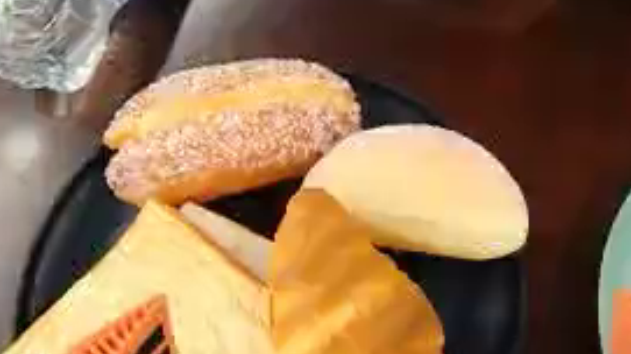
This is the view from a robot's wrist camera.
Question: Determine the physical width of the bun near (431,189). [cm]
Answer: 6.0 centimeters or so.

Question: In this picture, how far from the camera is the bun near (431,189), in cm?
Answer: Estimated at 26.4 centimeters.

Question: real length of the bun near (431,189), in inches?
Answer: Somewhere around 4.2 inches.

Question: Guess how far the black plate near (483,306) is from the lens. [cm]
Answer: The depth is 28.5 centimeters.

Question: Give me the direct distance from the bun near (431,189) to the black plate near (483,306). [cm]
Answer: I get 7.0 centimeters.

